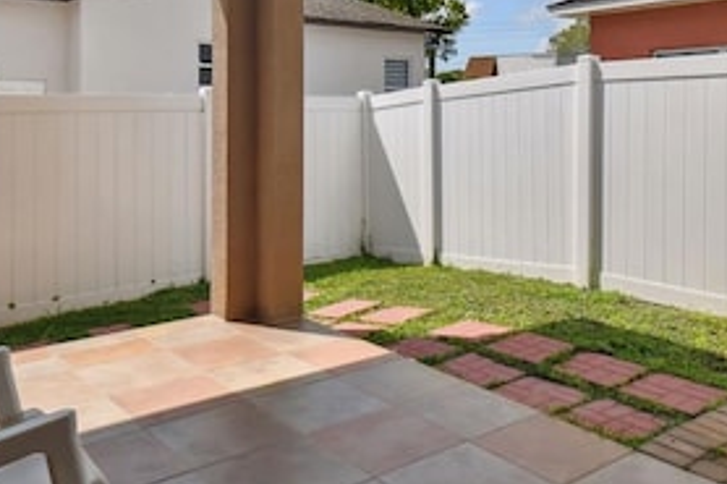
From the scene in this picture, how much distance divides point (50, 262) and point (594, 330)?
13.4 ft

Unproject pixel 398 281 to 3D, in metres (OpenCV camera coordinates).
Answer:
(0.34, 0.31, 6.69)

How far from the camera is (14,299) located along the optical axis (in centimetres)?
566

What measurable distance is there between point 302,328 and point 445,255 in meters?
2.45

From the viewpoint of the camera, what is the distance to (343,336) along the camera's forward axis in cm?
509

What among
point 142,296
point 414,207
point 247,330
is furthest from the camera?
point 414,207

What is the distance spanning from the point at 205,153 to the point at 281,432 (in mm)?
3482

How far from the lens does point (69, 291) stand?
5924 mm

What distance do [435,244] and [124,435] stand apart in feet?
13.9

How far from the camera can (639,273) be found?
5.69 m

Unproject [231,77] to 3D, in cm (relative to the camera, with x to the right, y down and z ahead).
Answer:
(-93, -120, 510)

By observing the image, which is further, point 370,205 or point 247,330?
point 370,205

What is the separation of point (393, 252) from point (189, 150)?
2.48 metres

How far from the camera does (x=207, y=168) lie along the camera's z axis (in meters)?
6.57

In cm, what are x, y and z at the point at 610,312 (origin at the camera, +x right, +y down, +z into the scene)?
(186, 50, 538)

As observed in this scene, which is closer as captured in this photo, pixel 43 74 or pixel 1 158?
pixel 1 158

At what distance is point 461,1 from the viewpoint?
91.9ft

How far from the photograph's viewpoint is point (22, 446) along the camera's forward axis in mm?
1906

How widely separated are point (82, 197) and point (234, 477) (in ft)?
11.1

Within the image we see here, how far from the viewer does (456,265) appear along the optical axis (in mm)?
7202

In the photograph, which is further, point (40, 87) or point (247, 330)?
point (40, 87)

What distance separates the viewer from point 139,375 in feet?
14.7

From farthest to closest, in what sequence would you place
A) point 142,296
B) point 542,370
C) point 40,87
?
point 40,87 → point 142,296 → point 542,370
